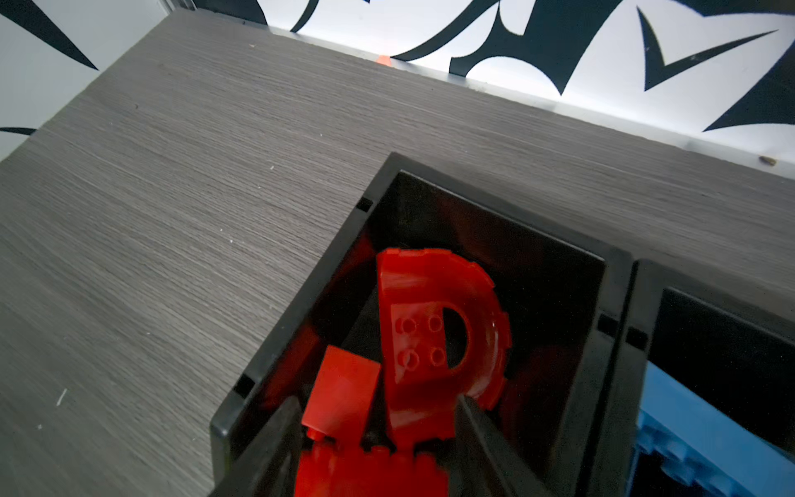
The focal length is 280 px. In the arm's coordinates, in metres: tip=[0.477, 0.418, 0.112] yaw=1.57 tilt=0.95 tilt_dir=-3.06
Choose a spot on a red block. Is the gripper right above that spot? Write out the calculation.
Red block: at (343, 390)
Spot straight below the gripper: (390, 407)
Gap right in the picture ~ -0.022 m
Gap up in the picture ~ 0.007 m
Picture right, in the arm's axes = (cos(yaw), sin(yaw)) = (cos(1.57), sin(1.57)) = (0.001, 1.000)
Picture up, in the arm's axes = (-sin(yaw), cos(yaw)) = (-1.000, 0.001)
Move = gap right * picture right + gap up * picture up = -0.022 * (0.001, 1.000) + 0.007 * (-1.000, 0.001) = (-0.007, -0.022) m
New position = tip + move = (0.477, 0.418) + (-0.007, -0.022) = (0.470, 0.396) m
Distance to move = sqrt((-0.007)**2 + (-0.022)**2) = 0.023 m
Lined up (within 0.02 m)? 0.023 >= 0.02, so no
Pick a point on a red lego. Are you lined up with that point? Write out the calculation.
Red lego: at (429, 280)
Spot straight below the gripper: (390, 407)
Gap right in the picture ~ 0.023 m
Gap up in the picture ~ 0.059 m
Picture right, in the arm's axes = (cos(yaw), sin(yaw)) = (cos(1.57), sin(1.57)) = (0.001, 1.000)
Picture up, in the arm's axes = (-sin(yaw), cos(yaw)) = (-1.000, 0.001)
Move = gap right * picture right + gap up * picture up = 0.023 * (0.001, 1.000) + 0.059 * (-1.000, 0.001) = (-0.059, 0.023) m
New position = tip + move = (0.477, 0.418) + (-0.059, 0.023) = (0.418, 0.441) m
Distance to move = sqrt((-0.059)**2 + 0.023**2) = 0.063 m
Lined up (within 0.02 m)? 0.063 >= 0.02, so no
